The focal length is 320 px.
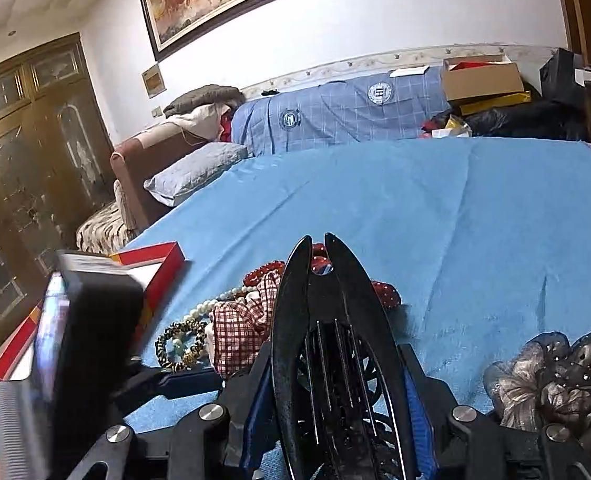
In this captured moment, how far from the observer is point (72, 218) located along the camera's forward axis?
3.31 metres

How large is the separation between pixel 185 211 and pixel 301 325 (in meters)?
0.60

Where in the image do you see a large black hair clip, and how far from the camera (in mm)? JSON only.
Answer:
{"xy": [340, 402], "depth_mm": 86}

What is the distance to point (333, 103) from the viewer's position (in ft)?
5.72

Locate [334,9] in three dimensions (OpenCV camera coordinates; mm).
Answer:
(191, -1473, 1662)

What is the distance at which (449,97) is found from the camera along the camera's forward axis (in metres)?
1.18

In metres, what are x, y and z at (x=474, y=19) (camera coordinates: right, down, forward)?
(0.933, -1.269, 1.282)

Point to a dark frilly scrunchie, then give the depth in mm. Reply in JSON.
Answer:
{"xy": [566, 387], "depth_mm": 94}

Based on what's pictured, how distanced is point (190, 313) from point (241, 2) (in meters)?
2.44

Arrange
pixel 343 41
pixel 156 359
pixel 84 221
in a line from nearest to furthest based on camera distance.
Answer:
pixel 156 359 < pixel 343 41 < pixel 84 221

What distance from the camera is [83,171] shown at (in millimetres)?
3400

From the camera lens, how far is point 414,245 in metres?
0.33

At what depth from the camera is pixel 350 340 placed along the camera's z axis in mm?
98

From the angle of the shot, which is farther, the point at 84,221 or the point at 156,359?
the point at 84,221

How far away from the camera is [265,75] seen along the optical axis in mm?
2178

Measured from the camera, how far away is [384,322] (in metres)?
0.10

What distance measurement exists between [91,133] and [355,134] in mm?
3542

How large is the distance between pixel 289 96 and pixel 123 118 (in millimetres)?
2542

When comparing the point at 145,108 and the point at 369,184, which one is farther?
the point at 145,108
